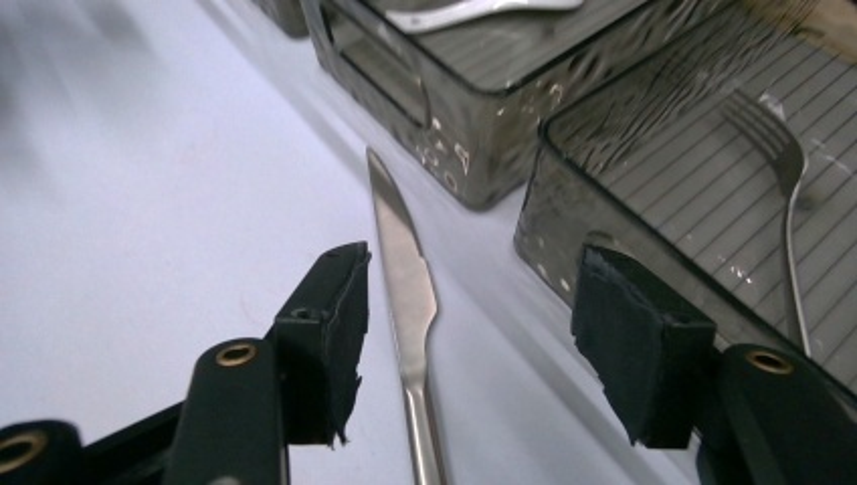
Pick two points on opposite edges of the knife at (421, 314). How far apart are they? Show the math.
Actual size ≈ 2.0 cm
Edges: (392, 319), (438, 312)
Apparent size = √((438 - 392)² + (319 - 312)²) = 47 px
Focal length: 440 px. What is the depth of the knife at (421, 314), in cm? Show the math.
Depth = focal length × actual size / apparent size = 440 × 2.0 / 47 = 18.7 cm
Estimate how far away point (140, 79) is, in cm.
27.4
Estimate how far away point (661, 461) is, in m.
0.159
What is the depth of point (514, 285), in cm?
19.5
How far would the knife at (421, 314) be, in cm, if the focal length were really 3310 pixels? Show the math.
Depth = focal length × actual size / apparent size = 3310 × 2.0 / 47 = 140.9 cm
